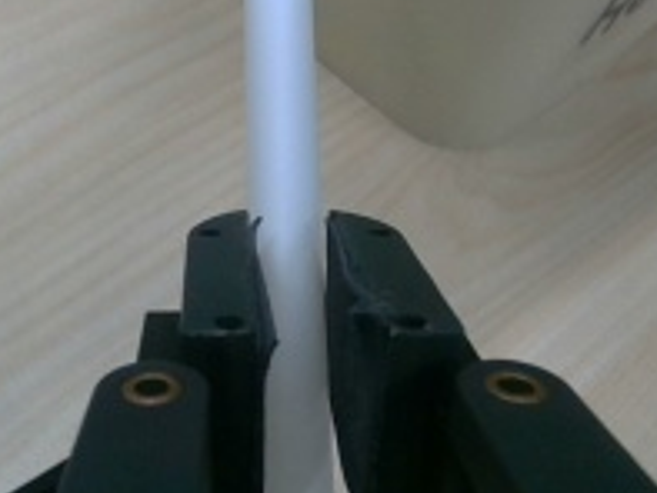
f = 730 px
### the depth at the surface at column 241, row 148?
24.1 centimeters

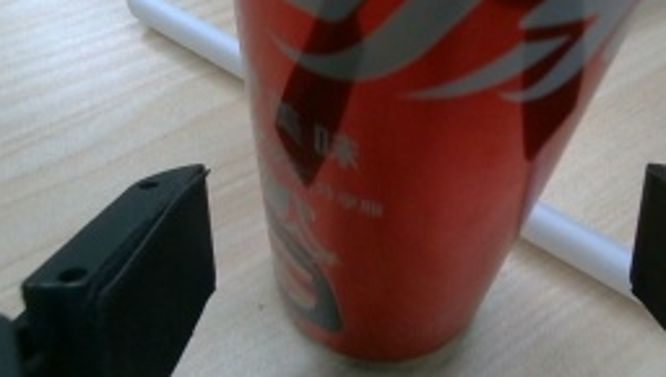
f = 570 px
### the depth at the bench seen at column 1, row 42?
20.8 centimeters

